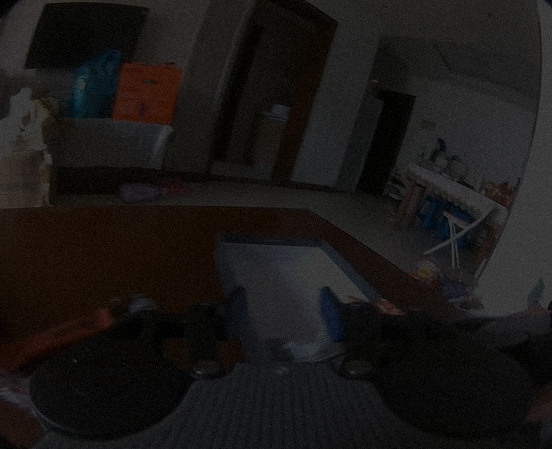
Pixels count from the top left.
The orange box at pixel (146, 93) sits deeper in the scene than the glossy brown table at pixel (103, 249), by 1.0 metres.
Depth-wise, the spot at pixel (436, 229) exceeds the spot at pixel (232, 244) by 2.9 metres.
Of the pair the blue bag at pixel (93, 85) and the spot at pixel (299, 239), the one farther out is the blue bag at pixel (93, 85).
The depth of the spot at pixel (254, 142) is 3.5 metres.
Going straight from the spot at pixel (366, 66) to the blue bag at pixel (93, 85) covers 3.1 metres.
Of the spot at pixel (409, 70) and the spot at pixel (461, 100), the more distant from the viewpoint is the spot at pixel (409, 70).
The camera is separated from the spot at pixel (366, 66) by 2.8 metres.
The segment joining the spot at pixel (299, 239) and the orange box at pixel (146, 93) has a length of 1.5 metres.
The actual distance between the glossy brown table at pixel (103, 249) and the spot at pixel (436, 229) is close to 4.0 metres.
